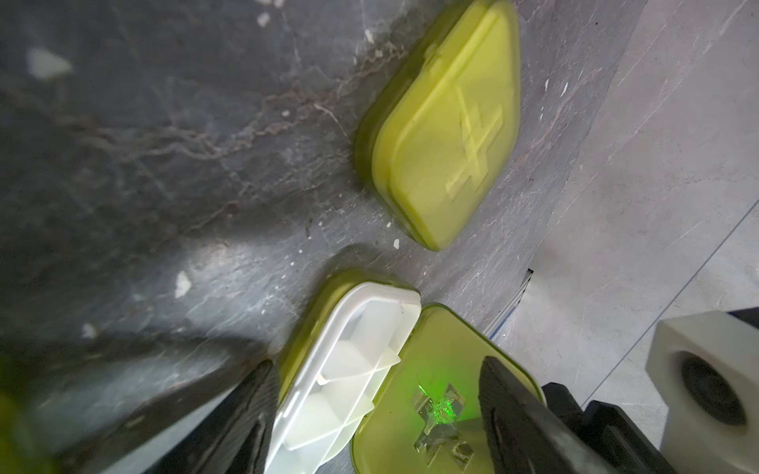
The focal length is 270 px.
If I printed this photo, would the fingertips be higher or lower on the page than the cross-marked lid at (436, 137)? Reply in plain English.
In the photo, the fingertips appear lower than the cross-marked lid at (436, 137).
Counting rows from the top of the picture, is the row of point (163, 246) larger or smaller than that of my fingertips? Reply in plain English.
The row number is smaller for point (163, 246).
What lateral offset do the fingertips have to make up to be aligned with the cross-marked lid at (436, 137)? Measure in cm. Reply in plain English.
Roughly 1.7 centimetres to the right.
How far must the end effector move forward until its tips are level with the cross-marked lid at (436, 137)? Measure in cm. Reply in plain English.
Looks like 2.0 centimetres.
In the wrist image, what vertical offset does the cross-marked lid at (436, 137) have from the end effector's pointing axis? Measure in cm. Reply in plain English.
It's 7.4 centimetres up.
